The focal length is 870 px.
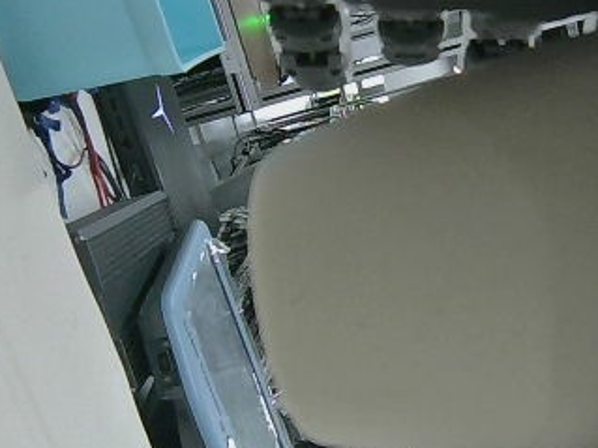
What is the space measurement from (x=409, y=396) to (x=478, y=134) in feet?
0.11

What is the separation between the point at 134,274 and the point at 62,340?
0.21 m

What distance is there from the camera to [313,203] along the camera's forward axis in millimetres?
114

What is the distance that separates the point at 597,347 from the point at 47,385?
37.7cm

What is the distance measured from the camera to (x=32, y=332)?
436mm

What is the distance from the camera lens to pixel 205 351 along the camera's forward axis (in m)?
0.67

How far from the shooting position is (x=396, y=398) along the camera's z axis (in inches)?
4.33

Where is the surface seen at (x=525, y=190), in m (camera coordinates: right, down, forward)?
(0.027, -0.004, 0.101)

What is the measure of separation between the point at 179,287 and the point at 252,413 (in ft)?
0.55

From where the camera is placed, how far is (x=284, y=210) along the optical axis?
116 millimetres

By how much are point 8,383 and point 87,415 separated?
7.7 cm

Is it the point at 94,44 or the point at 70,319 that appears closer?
the point at 70,319

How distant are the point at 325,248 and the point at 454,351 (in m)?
0.02

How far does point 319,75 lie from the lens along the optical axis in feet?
0.53

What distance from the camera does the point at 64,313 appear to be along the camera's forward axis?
47.4 cm

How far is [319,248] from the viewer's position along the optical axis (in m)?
0.11

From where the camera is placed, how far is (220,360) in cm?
71.5

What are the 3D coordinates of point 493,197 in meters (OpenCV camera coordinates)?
(0.023, -0.003, 0.102)

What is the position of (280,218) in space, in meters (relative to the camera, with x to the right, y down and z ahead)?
(-0.002, -0.001, 0.116)
